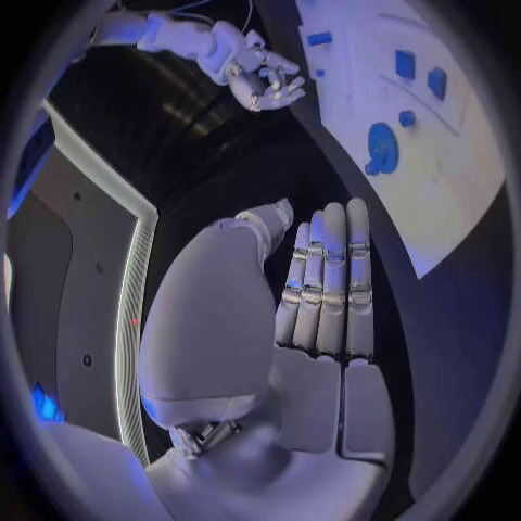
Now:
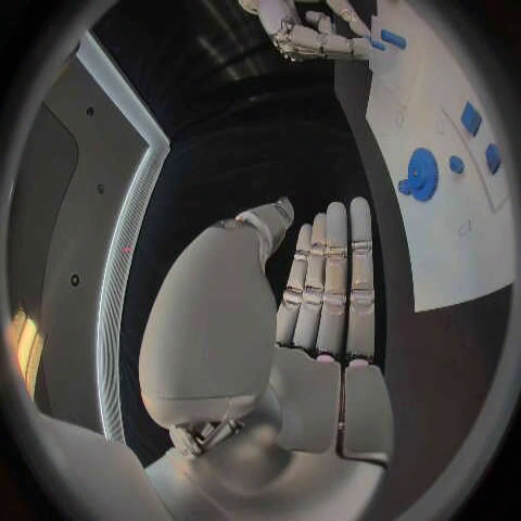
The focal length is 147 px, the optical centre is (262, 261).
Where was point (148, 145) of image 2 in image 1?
[137, 218]
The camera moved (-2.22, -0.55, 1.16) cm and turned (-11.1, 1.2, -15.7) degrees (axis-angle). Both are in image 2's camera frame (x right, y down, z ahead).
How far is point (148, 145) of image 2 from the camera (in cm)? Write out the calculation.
In image 1: (137, 218)
Lens distortion: too large to triangulate
Depth ≈ 107.8 cm
